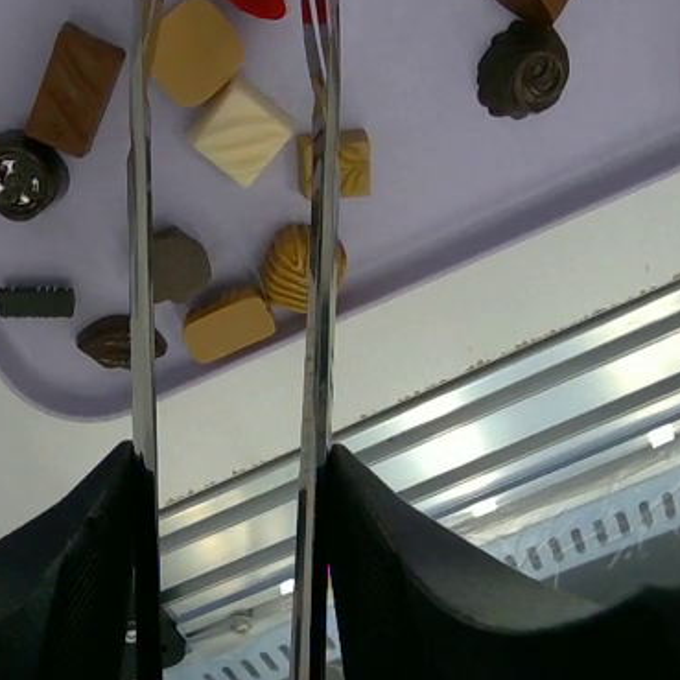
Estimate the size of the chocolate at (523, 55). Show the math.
Actual size ≈ 2.9 cm
Edge pixels: (523, 21), (523, 117)
Size in the image = 117 − 21 = 96 px
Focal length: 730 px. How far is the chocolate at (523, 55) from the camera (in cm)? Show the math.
Distance from the camera = focal length × actual size / size in the image = 730 × 2.9 / 96 = 22.1 cm
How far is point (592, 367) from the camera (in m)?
0.297
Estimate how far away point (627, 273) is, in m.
0.276
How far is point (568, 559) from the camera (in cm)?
35.1
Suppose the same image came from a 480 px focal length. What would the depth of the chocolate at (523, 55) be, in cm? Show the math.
Distance from the camera = focal length × actual size / size in the image = 480 × 2.9 / 96 = 14.5 cm
